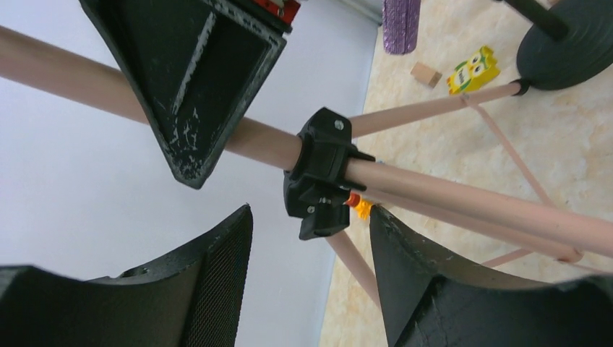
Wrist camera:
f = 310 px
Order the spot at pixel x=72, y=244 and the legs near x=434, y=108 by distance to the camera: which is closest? the legs near x=434, y=108
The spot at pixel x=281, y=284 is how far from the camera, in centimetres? approx. 63.1cm
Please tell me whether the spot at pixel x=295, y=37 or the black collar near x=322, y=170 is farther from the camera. the spot at pixel x=295, y=37
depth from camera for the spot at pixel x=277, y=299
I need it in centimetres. approx. 62.1cm
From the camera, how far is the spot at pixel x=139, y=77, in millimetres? approx. 115mm
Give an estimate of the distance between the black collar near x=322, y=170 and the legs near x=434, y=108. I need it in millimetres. approx. 140mm
